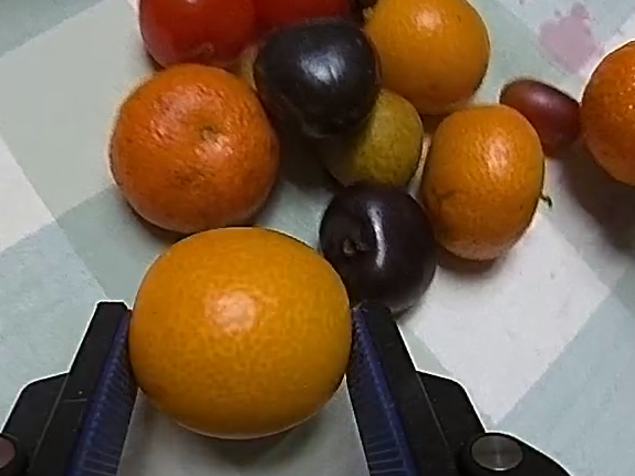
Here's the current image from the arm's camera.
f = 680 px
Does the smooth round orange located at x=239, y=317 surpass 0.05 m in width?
No.

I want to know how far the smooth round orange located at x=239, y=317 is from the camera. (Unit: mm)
About 103 mm.

